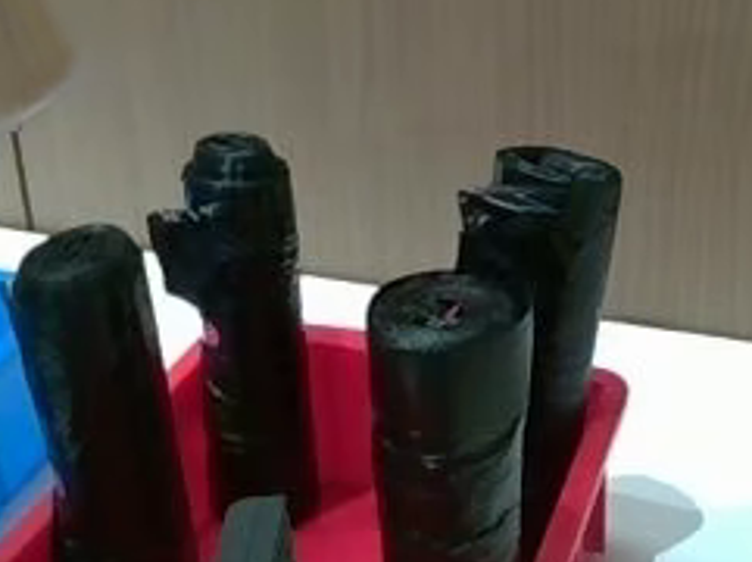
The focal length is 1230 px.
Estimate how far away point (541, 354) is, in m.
0.434
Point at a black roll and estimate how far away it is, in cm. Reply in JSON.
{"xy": [447, 332], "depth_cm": 32.8}
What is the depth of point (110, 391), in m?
0.369
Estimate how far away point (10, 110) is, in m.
0.260
